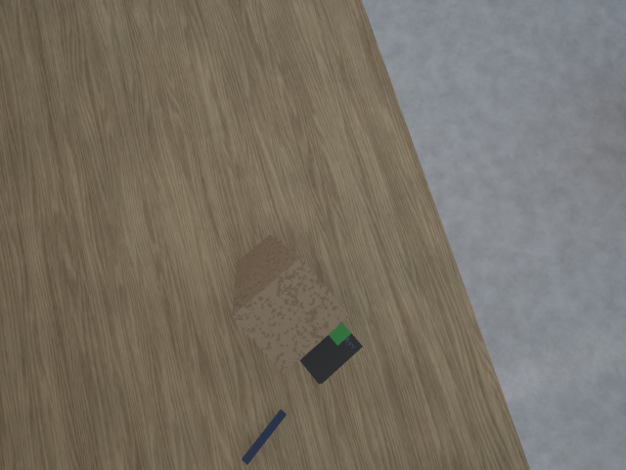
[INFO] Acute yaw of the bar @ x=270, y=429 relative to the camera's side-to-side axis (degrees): 51°
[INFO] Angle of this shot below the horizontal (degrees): 80°
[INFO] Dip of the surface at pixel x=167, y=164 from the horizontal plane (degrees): 0°
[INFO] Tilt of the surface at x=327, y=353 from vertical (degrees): 90°
